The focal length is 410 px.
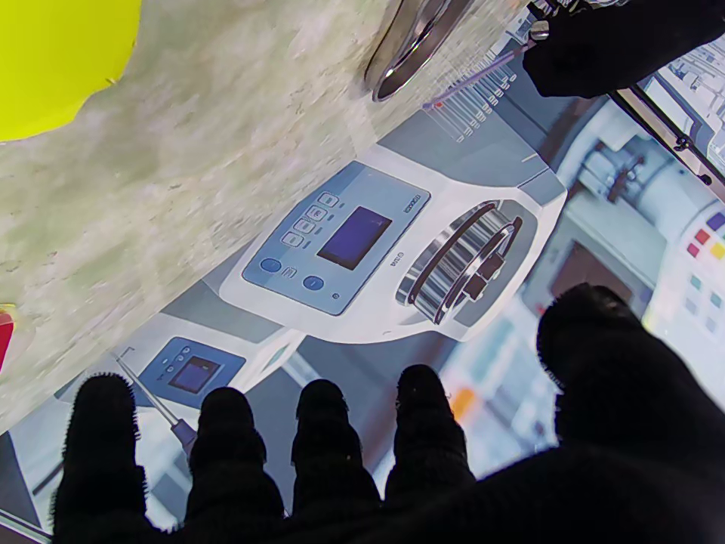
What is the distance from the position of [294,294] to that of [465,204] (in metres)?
0.406

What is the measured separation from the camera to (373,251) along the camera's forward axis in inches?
27.52

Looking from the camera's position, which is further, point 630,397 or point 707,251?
point 707,251

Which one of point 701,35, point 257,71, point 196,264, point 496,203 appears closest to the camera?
point 257,71

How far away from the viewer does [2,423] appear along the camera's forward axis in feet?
1.227

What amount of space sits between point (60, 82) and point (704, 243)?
53.45 inches

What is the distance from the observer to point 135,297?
38.3cm

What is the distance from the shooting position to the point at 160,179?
9.81 inches

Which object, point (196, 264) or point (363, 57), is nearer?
point (363, 57)

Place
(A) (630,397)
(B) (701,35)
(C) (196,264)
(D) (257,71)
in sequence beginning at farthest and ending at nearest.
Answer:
(C) (196,264) > (B) (701,35) > (D) (257,71) > (A) (630,397)

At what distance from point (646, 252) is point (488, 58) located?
1.961ft

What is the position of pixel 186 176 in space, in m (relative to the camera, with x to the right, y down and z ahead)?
(-0.120, -0.065, 0.271)

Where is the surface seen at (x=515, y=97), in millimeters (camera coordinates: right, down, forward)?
(372, -430, 1050)

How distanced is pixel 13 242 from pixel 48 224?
17 millimetres

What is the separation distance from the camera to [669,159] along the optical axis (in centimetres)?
118.5

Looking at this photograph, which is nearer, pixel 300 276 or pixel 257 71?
pixel 257 71

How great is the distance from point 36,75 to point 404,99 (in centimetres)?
58.0

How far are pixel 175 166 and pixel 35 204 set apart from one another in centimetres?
8.9

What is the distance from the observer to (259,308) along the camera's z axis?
1.935 feet

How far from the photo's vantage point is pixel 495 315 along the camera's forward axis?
2.439ft

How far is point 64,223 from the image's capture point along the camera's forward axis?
0.669 feet

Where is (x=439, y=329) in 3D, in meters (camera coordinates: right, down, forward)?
(0.124, 0.094, 0.687)

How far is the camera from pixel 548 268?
2.780 feet
